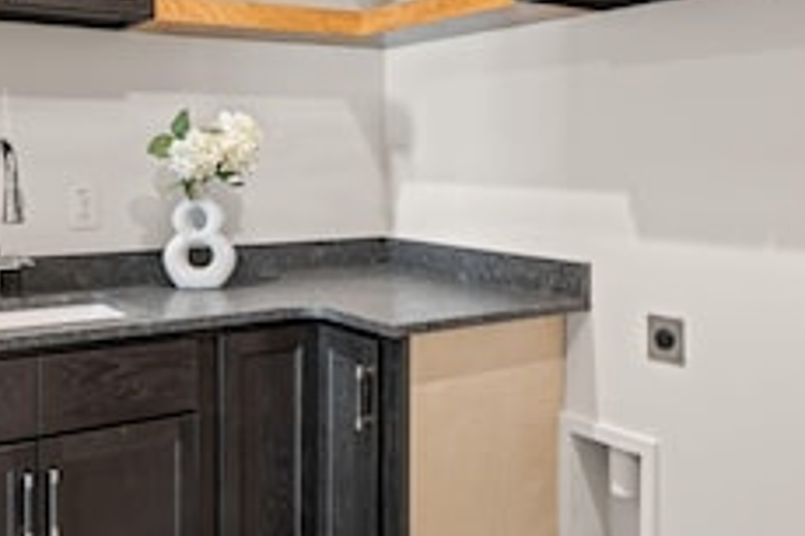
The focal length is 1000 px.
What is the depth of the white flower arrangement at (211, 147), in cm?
291.4
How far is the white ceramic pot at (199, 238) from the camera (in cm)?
294.7
